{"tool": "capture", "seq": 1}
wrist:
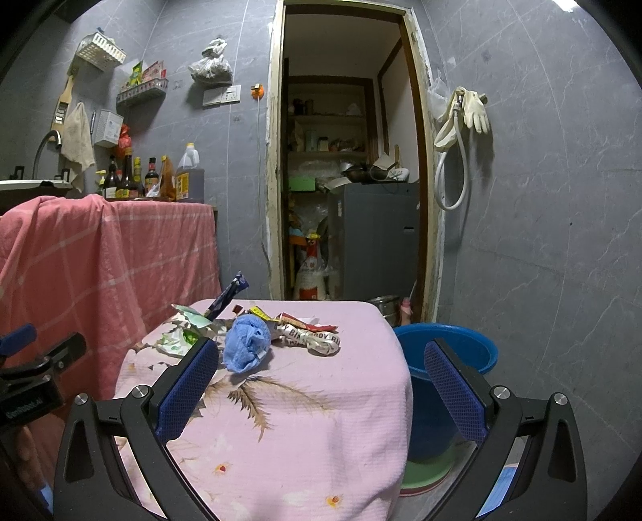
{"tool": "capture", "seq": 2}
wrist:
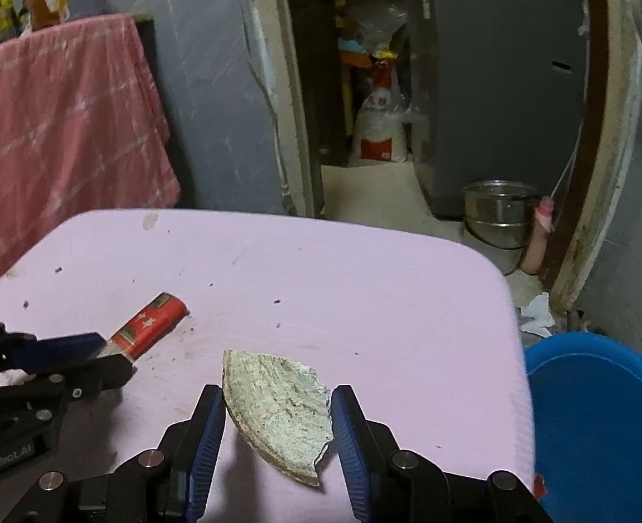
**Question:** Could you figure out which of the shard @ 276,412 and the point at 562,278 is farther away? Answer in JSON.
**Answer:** {"answer": "point at 562,278"}

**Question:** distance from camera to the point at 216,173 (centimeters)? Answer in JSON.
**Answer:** {"answer_cm": 72.0}

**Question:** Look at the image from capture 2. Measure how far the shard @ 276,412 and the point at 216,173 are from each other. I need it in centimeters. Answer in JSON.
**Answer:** {"answer_cm": 69.1}

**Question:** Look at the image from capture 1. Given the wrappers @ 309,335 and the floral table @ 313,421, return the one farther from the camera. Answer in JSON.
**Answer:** {"answer": "wrappers"}

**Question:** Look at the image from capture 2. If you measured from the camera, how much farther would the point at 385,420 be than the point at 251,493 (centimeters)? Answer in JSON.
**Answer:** {"answer_cm": 2.5}

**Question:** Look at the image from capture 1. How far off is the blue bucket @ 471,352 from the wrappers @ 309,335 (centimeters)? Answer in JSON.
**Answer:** {"answer_cm": 42.5}

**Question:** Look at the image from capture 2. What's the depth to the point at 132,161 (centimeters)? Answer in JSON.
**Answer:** {"answer_cm": 49.7}

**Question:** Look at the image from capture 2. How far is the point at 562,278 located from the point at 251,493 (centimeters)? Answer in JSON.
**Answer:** {"answer_cm": 92.2}

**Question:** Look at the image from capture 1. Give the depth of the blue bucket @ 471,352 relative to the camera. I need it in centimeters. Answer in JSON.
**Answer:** {"answer_cm": 49.8}

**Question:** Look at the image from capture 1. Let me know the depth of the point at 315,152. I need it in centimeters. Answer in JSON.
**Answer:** {"answer_cm": 206.5}

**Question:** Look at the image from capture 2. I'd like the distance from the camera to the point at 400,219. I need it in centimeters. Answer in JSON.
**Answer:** {"answer_cm": 114.5}

